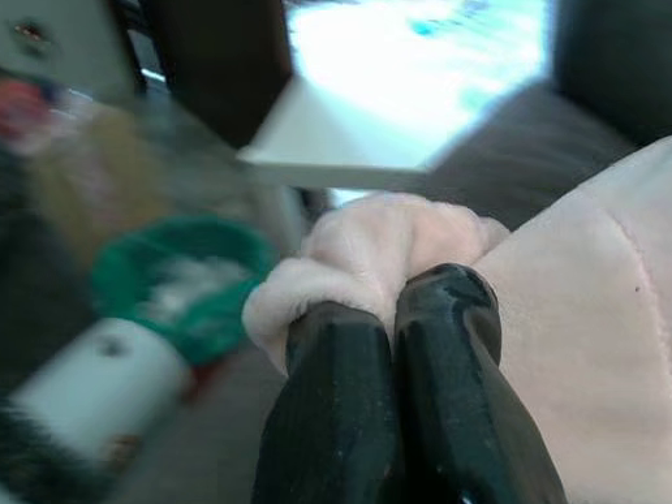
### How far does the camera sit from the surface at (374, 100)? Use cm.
99.2 centimeters.

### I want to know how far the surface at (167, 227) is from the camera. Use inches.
35.7 inches.

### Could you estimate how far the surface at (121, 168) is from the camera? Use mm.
929 millimeters.

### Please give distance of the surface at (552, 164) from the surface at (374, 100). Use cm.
59.7 centimeters.

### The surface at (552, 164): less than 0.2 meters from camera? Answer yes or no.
No.

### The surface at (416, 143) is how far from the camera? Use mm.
872 millimeters.

